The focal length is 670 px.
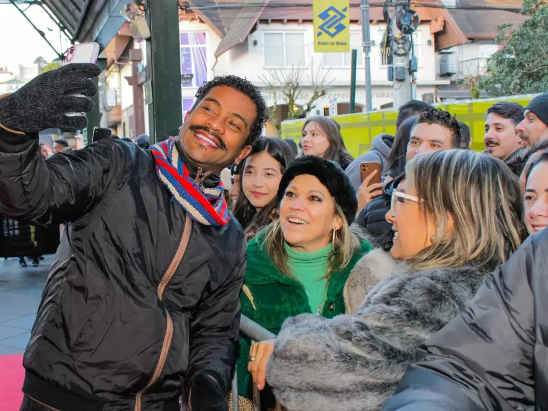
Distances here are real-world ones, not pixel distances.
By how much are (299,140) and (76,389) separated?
36.3 ft

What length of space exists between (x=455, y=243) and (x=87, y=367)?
4.03ft

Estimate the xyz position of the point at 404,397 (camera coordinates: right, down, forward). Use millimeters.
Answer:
(311, 459, 1610)

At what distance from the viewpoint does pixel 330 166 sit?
3.46m

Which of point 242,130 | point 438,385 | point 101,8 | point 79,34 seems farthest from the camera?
point 79,34

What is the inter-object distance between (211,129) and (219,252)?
1.55 ft

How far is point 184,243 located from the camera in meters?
2.18

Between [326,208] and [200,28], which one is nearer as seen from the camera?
[326,208]

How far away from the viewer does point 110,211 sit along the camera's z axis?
2114mm

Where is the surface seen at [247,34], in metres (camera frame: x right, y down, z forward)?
(-1.29, -8.35, 32.71)

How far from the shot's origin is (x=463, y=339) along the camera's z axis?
5.65 feet

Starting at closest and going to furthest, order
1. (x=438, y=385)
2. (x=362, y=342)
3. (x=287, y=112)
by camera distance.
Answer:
(x=438, y=385)
(x=362, y=342)
(x=287, y=112)

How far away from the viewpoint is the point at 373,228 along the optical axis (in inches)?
169

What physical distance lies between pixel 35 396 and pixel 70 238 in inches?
19.6

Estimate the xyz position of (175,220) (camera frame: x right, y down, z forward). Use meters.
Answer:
(-0.32, 0.05, 2.20)

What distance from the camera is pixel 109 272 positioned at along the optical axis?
2071 mm

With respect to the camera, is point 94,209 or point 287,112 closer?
point 94,209

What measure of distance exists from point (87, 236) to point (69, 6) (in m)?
10.1

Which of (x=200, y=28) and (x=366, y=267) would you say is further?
(x=200, y=28)

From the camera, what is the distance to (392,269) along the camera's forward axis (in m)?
2.81

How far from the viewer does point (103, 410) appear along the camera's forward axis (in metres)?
2.07

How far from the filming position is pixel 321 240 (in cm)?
341

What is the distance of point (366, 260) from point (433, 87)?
115ft
